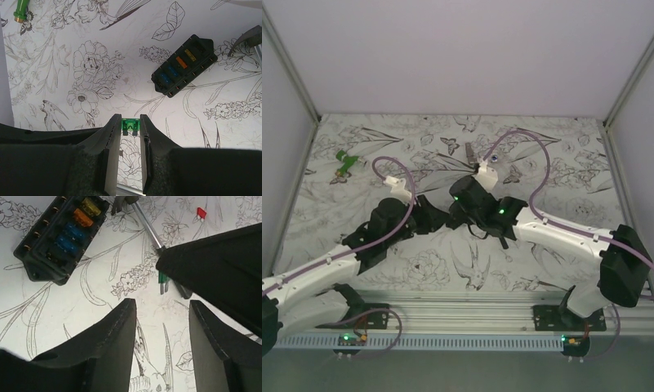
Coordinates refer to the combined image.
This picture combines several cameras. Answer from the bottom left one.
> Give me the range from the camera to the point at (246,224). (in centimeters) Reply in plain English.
The camera is 51.4 cm from the point at (246,224).
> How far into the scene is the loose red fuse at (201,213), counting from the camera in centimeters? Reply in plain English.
Its depth is about 42.5 cm.
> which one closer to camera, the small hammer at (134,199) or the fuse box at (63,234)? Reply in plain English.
The fuse box is nearer the lens.
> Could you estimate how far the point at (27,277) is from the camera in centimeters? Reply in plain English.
26.2 cm from the camera.
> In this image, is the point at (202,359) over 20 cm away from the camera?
no
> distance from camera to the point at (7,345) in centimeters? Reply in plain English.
It's 24.8 cm away.
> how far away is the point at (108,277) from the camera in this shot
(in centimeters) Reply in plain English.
Somewhere near 31.3 cm.
